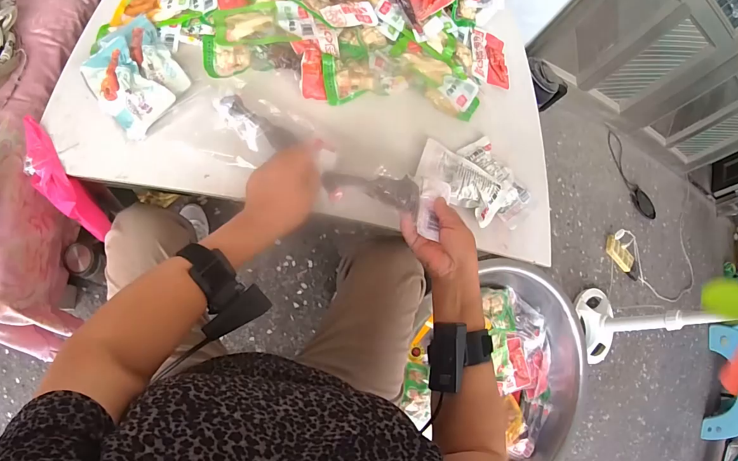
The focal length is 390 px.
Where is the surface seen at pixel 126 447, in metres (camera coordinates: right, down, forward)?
(-0.124, 0.116, 0.153)

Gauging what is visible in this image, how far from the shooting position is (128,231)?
40.8 centimetres

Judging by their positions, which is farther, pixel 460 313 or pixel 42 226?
pixel 42 226

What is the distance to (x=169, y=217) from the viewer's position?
1.536 feet

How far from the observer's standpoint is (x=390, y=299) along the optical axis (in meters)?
0.50

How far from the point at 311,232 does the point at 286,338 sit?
0.27 meters

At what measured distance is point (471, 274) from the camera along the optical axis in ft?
1.39

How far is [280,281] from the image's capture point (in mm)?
896

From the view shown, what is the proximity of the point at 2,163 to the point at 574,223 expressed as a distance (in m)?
1.58

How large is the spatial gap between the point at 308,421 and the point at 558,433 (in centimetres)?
107.8

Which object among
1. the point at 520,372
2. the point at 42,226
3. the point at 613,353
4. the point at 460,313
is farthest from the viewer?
the point at 613,353

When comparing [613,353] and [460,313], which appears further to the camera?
[613,353]

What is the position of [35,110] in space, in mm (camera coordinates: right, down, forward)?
(-522, -220, 438)

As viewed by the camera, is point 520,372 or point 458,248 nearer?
point 458,248

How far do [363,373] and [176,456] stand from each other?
33.9 cm

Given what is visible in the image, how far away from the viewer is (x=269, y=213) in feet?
1.22

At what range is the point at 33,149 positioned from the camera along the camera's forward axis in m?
0.37

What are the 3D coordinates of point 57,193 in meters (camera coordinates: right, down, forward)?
(-0.385, -0.059, 0.373)

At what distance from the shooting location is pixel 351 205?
0.43 metres

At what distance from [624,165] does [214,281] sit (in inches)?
71.32

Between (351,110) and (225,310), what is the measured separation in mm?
328

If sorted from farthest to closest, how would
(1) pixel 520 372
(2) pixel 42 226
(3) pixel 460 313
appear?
(1) pixel 520 372 → (2) pixel 42 226 → (3) pixel 460 313

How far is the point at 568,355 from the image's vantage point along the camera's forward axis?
3.388 feet
